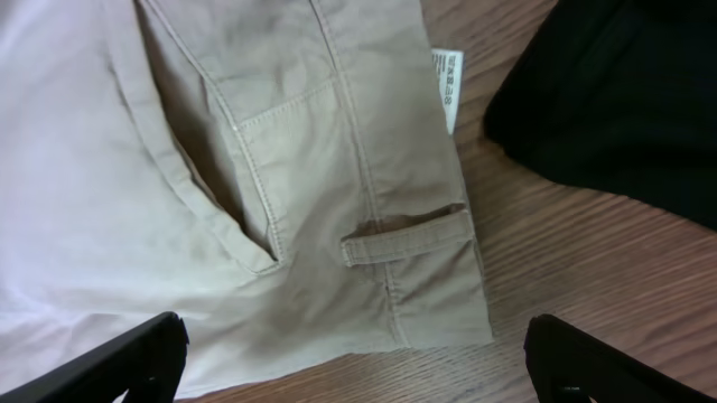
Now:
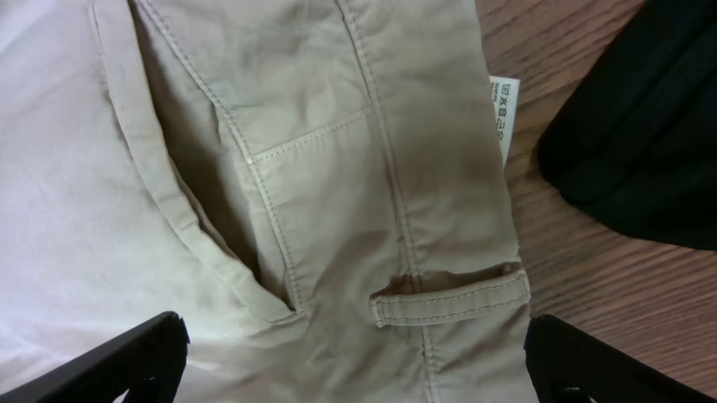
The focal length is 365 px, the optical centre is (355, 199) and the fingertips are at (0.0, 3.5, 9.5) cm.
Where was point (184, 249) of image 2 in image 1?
[179, 202]
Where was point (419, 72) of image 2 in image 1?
[374, 44]
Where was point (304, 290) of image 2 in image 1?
[284, 242]
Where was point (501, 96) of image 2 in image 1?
[448, 67]
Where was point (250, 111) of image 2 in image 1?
[234, 83]
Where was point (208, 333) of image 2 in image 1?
[201, 286]
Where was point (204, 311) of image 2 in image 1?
[197, 264]
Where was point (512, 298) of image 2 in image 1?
[457, 233]
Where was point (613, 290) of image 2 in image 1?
[556, 240]
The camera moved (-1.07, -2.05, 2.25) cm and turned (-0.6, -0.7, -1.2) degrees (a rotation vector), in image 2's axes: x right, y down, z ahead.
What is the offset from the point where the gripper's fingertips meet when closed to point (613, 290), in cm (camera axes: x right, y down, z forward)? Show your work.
Match in image 1: (556, 240)
Lens distortion: small
Without the rotation = (556, 240) rotated by (0.6, 0.7, 1.2) degrees = (561, 241)
Shift in x = 561 - 613 = -52 px
Pixels from centre = 561 - 355 = 206 px
Depth = (focal length * move right - pixels from centre * move ahead) / shift = (365 * (-1.07) - 206 * 2.25) / (-52) = (-390.55 - 463.5) / (-52) = -854.05 / (-52) = 16.4 cm
Right of the camera ≈ 11.8 cm
Down from the camera ≈ 4.1 cm
Offset = (right, down, depth) - fingertips = (11.8, 4.1, 16.4) - (0.0, 3.5, 9.5) = (11.8, 0.6, 6.9) cm
Between the fingers? no
